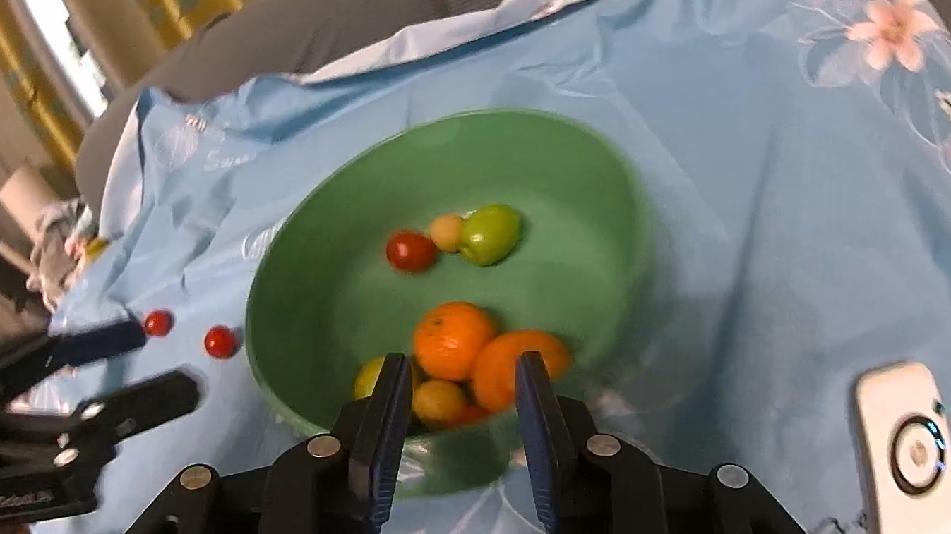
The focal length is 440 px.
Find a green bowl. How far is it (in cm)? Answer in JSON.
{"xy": [330, 305], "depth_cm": 26.4}
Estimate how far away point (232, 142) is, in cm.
57.0
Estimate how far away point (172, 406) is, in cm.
12.6
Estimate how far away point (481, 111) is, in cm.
25.6
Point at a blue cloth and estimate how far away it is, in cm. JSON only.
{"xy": [796, 254], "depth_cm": 20.0}
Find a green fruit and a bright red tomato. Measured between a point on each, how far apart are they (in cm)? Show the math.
Green fruit: pixel (491, 231), depth ≈ 25.7 cm
Bright red tomato: pixel (408, 250), depth ≈ 27.0 cm
Gap in the image plane ≈ 5.2 cm
Depth gap = 27.0 − 25.7 = 1.3 cm
Distance = √(gap in the image plane² + depth gap²) = √(5.2² + 1.3²) = 5.4 cm
